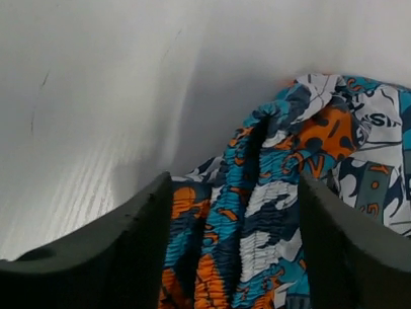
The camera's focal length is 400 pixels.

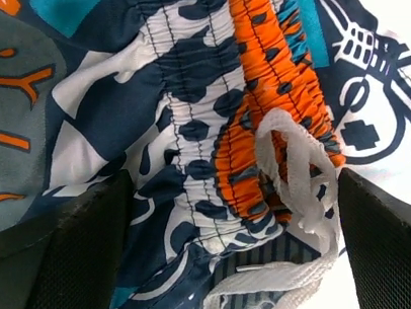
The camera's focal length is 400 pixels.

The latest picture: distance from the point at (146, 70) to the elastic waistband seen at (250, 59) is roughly 0.035 meters
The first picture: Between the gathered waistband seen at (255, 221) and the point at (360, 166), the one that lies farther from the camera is the point at (360, 166).
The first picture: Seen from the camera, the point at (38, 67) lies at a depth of 0.168 meters.
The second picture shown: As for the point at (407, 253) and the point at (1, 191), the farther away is the point at (1, 191).
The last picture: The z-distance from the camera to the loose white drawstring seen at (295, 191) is 0.139 meters.
